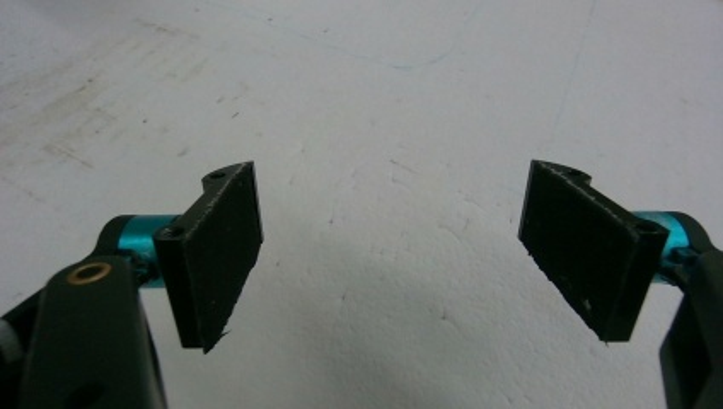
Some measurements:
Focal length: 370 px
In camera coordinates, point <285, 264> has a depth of 14.5 cm.
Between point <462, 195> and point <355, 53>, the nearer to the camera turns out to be point <462, 195>.
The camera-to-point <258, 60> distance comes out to 21.4 cm.
